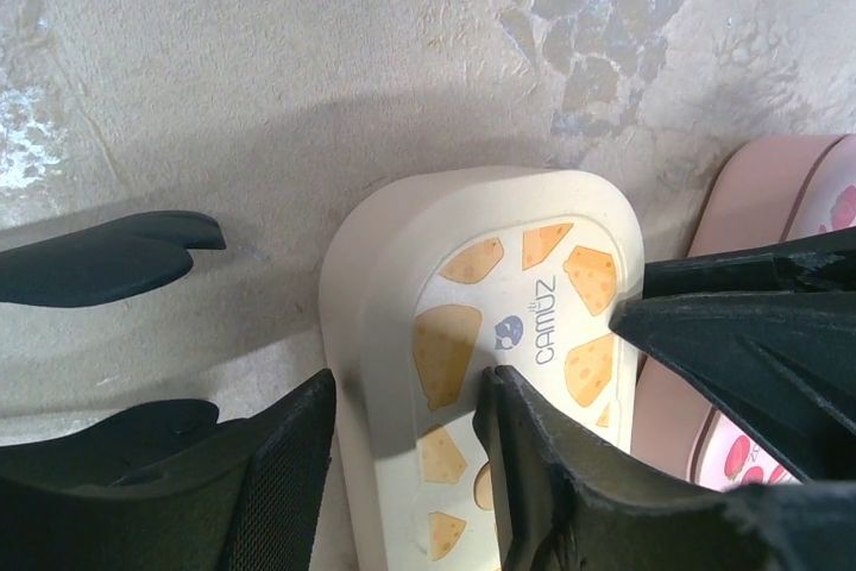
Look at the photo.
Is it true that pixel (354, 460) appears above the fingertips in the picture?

no

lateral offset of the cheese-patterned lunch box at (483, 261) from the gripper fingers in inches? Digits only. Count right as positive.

0.7

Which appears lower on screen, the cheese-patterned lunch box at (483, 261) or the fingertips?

the fingertips

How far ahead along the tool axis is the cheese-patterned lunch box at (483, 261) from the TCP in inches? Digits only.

0.5

